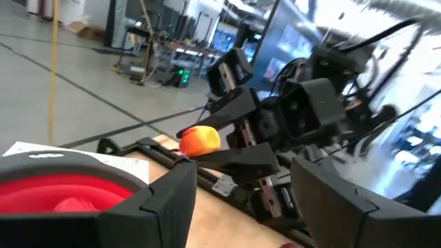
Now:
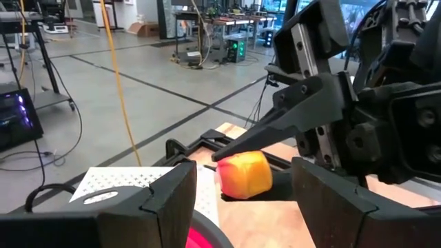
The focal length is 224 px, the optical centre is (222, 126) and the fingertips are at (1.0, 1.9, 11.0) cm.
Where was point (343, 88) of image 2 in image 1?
[252, 95]
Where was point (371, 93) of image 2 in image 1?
[268, 100]
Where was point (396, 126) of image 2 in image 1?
[282, 112]
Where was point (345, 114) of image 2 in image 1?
[256, 108]
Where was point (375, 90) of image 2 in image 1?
[270, 99]
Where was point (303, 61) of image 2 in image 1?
[227, 85]
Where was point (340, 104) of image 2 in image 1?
[252, 102]
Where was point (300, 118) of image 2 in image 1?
[231, 110]
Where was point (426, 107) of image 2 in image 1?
[293, 99]
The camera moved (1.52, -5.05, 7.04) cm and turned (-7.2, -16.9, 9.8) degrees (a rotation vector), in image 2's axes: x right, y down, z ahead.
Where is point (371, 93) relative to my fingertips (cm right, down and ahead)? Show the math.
Match in image 1: (268, 100)
Lens distortion: small
With the camera's turn undone = (268, 100) rotated by (7.2, 16.9, -9.8) degrees = (337, 51)
Disparity in y = 51 - 93 = -42 px
Pixels from centre = 51 - 126 = -75 px
Depth = (focal length · move down - pixels from centre · move ahead) / disparity = (224 · (-5.05) - (-75) · 7.04) / (-42) = (-1131.2 - (-528)) / (-42) = -603.2 / (-42) = 14.4 cm
Right of the camera = (x - centre x) · depth / focal length = (371 - 222) · 14.4 / 224 = 9.6 cm
Down from the camera = (y - centre y) · depth / focal length = (93 - 126) · 14.4 / 224 = -2.1 cm
From the fingertips = (right, down, depth) - fingertips = (9.6, -2.1, 14.4) - (1.0, 1.9, 11.0) = (8.6, -4.0, 3.4) cm
If I closed now, would that point be between the fingertips? no
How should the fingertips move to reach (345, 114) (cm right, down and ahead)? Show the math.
Match in image 1: (256, 108)
Lens distortion: small
With the camera's turn undone = (256, 108) rotated by (7.2, 16.9, -9.8) degrees = (324, 64)
Disparity in y = 64 - 114 = -50 px
Pixels from centre = 64 - 126 = -62 px
Depth = (focal length · move down - pixels from centre · move ahead) / disparity = (224 · (-5.05) - (-62) · 7.04) / (-50) = (-1131.2 - (-436.48)) / (-50) = -694.72 / (-50) = 13.9 cm
Right of the camera = (x - centre x) · depth / focal length = (345 - 222) · 13.9 / 224 = 7.6 cm
Down from the camera = (y - centre y) · depth / focal length = (114 - 126) · 13.9 / 224 = -0.7 cm
From the fingertips = (right, down, depth) - fingertips = (7.6, -0.7, 13.9) - (1.0, 1.9, 11.0) = (6.6, -2.6, 2.9) cm
If I closed now, would that point be between the fingertips? no
